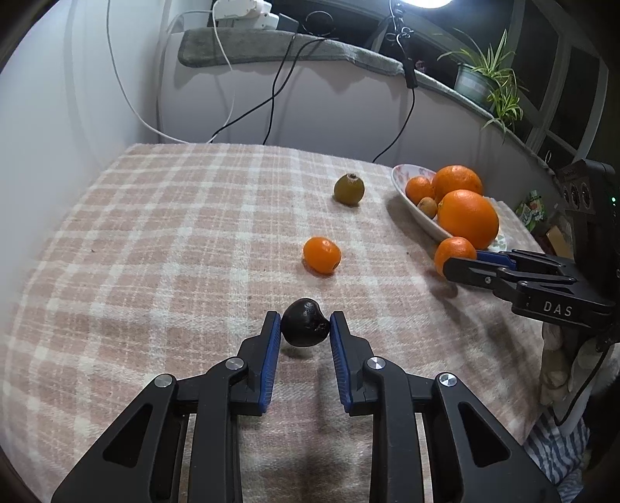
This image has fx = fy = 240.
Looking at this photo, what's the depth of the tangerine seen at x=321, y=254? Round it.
17 centimetres

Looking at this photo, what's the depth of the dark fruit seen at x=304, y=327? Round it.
11 centimetres

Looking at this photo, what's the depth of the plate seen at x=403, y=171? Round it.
28 centimetres

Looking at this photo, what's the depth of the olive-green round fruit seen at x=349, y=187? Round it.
23 centimetres

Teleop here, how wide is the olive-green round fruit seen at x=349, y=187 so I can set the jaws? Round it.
3 centimetres

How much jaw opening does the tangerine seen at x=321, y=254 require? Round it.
3 centimetres

